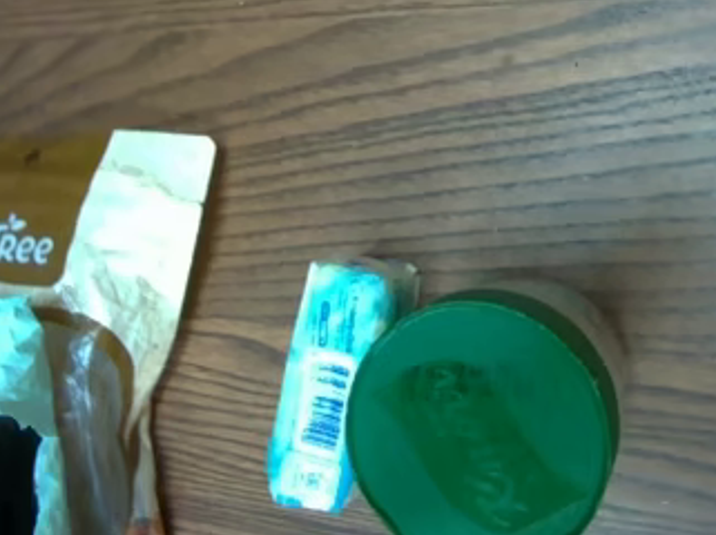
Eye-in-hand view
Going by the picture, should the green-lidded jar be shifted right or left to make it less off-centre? left
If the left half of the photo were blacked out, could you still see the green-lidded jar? yes
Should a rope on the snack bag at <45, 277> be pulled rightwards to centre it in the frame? yes
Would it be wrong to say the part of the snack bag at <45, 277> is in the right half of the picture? yes
